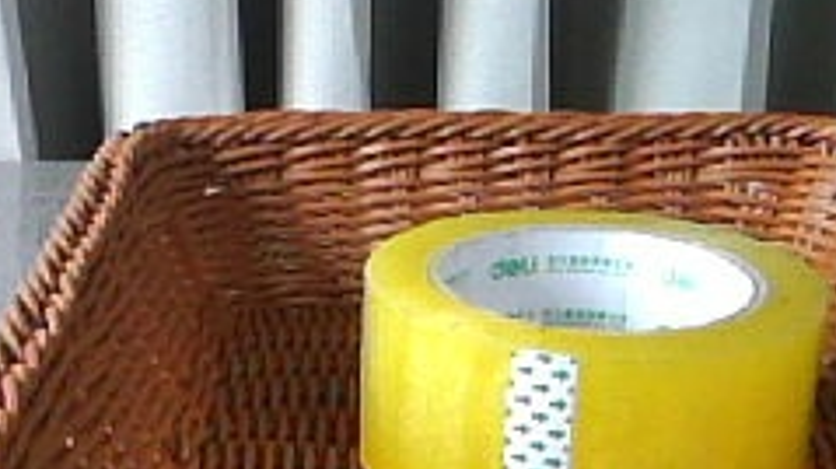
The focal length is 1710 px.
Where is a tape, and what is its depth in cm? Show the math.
Position in the image: (589, 383)
Edge pixels: (360, 371), (811, 392)
Span in pixels = √((811 - 360)² + (392 - 371)²) = 451 px
True span ≈ 10.7 cm
Distance from the camera = focal length · true span / span in pixels = 1710 · 10.7 / 451 = 40.6 cm
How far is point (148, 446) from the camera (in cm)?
40.7
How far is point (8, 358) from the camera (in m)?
0.350
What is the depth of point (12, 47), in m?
0.751
